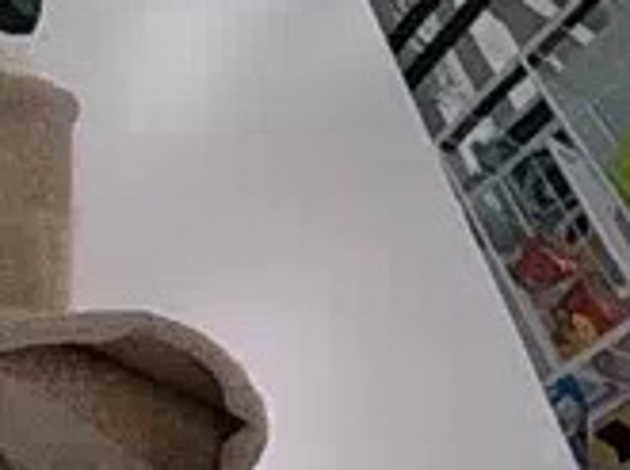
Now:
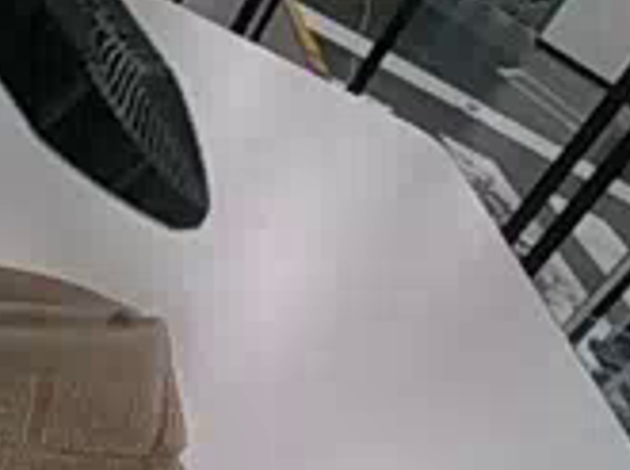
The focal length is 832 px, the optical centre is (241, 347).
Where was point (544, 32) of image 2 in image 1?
out of view
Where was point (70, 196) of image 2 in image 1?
out of view
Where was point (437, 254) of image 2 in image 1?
[323, 44]
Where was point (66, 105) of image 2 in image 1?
moved
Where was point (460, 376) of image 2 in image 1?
[332, 152]
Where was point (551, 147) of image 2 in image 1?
out of view
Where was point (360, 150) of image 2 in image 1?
out of view
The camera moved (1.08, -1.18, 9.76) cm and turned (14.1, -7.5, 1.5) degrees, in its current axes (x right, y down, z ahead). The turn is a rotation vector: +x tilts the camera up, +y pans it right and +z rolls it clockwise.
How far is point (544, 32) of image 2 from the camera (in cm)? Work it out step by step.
Same point in image 1: out of view, so can't triangulate
Depth: about 838.2 cm
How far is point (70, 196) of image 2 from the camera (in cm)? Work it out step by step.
Same point in image 1: out of view, so can't triangulate
Depth: about 41.5 cm
